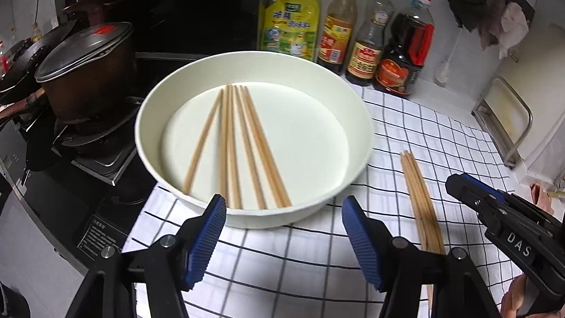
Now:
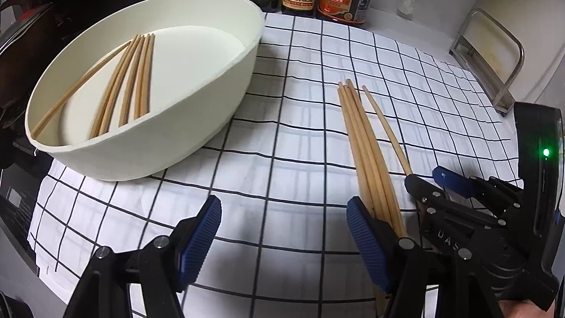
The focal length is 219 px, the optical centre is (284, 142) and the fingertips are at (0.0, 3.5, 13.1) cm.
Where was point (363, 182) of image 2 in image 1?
[421, 228]
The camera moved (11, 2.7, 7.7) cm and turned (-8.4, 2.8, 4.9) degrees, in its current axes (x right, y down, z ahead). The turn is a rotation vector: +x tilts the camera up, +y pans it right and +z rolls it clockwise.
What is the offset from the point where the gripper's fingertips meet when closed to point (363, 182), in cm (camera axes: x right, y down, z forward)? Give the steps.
Match in image 1: (421, 228)
Lens distortion: too large to triangulate
Estimated depth ≈ 18.6 cm
Right of the camera ≈ 7.1 cm
Down from the camera ≈ 3.6 cm
From the fingertips = (right, down, depth) - fingertips = (7.1, 3.6, 18.6) - (0.0, 3.5, 13.1) = (7.1, 0.1, 5.5) cm
Between the fingers? no
